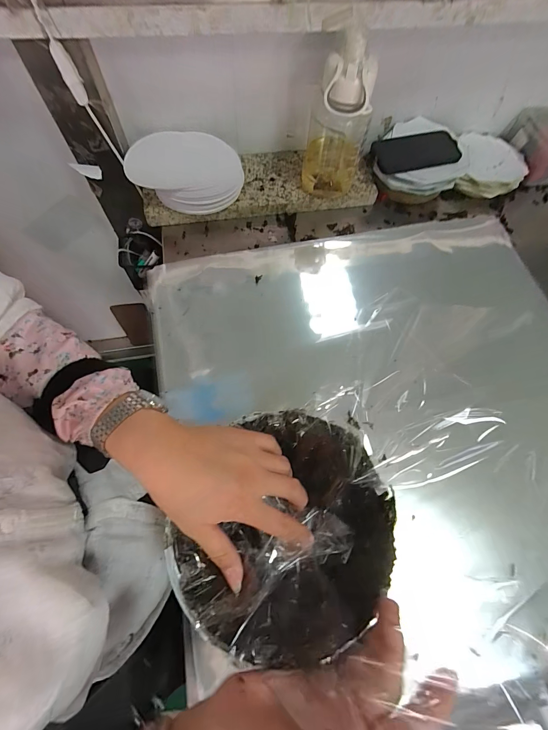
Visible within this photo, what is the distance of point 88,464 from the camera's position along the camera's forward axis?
0.308 meters

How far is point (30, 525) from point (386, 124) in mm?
764

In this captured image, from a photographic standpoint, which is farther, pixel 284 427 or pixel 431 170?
pixel 431 170

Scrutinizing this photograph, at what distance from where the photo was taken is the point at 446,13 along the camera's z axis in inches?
15.96

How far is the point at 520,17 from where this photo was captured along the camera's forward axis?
17.31 inches

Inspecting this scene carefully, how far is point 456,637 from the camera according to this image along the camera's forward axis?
0.329 meters

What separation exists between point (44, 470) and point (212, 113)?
2.009ft

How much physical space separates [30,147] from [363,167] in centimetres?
55.4

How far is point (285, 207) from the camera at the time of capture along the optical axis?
543 millimetres

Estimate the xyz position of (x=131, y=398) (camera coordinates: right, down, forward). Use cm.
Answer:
(-12.1, 2.8, 26.5)

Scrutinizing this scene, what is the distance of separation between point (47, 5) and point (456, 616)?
0.793 meters

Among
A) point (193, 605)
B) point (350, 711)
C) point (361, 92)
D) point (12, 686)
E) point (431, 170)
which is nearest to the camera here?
point (12, 686)

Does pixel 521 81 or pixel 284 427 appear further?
pixel 521 81

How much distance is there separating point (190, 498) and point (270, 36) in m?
0.555

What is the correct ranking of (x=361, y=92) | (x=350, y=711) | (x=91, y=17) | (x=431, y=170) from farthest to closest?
1. (x=431, y=170)
2. (x=361, y=92)
3. (x=91, y=17)
4. (x=350, y=711)

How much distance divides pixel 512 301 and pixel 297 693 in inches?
22.55

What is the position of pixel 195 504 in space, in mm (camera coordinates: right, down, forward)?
(-61, 108, 242)

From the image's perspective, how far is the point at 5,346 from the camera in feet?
0.839

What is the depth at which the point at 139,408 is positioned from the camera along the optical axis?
0.262 meters

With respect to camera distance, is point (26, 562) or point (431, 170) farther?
point (431, 170)

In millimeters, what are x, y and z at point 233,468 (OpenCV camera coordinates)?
(-34, 86, 258)

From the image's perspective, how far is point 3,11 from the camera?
1.072 feet

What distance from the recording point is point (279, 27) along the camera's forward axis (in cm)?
39.0
